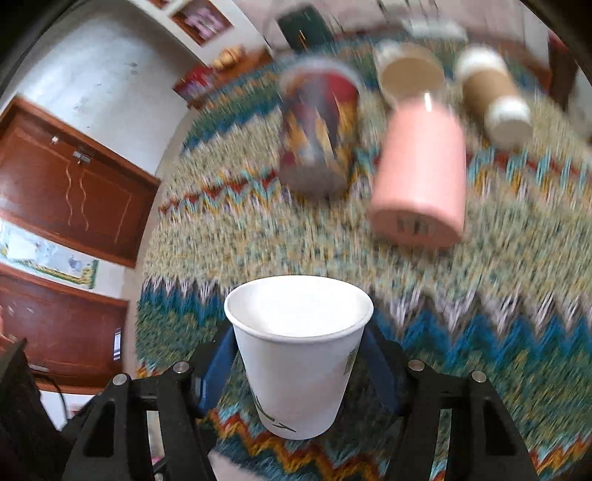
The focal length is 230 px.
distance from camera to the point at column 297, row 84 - 15.5cm.
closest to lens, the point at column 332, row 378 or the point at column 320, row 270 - The point at column 332, row 378.
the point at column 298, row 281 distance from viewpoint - 12.3cm.
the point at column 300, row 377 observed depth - 8.7cm.
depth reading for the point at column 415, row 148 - 11.2cm.
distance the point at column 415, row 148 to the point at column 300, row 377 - 13.7cm.
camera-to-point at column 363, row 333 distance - 10.1cm.
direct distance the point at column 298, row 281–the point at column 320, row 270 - 6.5cm.
